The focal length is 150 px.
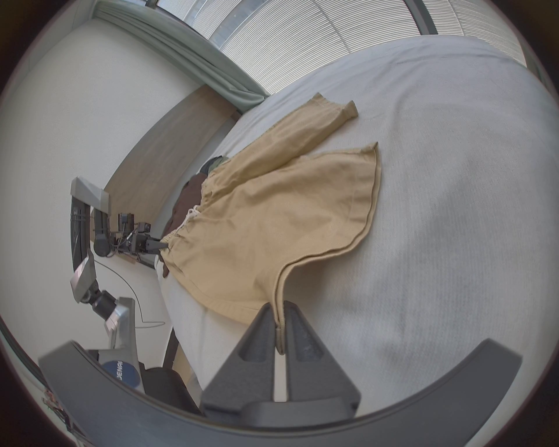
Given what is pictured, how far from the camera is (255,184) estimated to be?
0.773 ft

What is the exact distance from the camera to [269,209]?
0.644ft

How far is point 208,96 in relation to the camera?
96.4 cm

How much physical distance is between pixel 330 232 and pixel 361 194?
0.047m

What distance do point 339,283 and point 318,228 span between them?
5.3 cm

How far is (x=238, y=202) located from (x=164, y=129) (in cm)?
110.2

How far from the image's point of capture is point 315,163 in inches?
6.74

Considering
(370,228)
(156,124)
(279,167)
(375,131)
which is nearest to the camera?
(370,228)

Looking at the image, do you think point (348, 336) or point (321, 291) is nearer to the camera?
point (348, 336)

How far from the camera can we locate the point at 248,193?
0.233 m

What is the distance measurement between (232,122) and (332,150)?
4.296 feet

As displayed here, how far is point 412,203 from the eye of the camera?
0.098 meters

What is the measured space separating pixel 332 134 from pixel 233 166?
23.5 cm

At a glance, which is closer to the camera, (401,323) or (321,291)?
(401,323)

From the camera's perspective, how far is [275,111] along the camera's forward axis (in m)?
0.532

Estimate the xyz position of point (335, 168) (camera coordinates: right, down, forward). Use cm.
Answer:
(6.2, -6.0, 15.2)

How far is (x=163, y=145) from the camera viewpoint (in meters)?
0.800

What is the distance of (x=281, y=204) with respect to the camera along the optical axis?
18.6cm

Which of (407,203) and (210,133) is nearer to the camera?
(407,203)

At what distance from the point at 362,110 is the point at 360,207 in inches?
8.05

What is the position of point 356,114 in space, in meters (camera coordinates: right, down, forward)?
(0.128, -0.180, 0.196)

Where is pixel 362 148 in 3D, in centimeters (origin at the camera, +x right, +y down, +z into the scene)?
(9.9, -8.8, 15.0)

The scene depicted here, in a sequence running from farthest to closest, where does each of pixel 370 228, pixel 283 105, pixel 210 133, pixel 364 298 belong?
1. pixel 210 133
2. pixel 283 105
3. pixel 370 228
4. pixel 364 298
